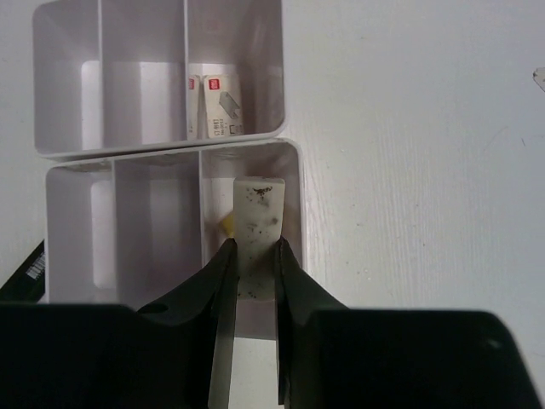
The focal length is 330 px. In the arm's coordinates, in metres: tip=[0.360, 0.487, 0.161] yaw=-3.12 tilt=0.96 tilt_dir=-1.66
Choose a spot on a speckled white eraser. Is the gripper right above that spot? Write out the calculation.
Speckled white eraser: at (255, 226)
Going straight down, the gripper lands at: (258, 246)
Offset right in the picture ≈ -0.003 m
Offset up in the picture ≈ 0.009 m
Picture right, in the arm's axes = (cos(yaw), sin(yaw)) = (cos(-3.12), sin(-3.12)) = (-1.000, -0.022)
Picture up, in the arm's axes = (-sin(yaw), cos(yaw)) = (0.022, -1.000)
Move = offset right × picture right + offset up × picture up = -0.003 × (-1.000, -0.022) + 0.009 × (0.022, -1.000) = (0.003, -0.009) m
New position = tip + move = (0.360, 0.487) + (0.003, -0.009) = (0.363, 0.478) m
Distance to move = √(0.003² + (-0.009)²) = 0.009 m
Lined up (within 0.02 m)? 0.009 < 0.02, so yes
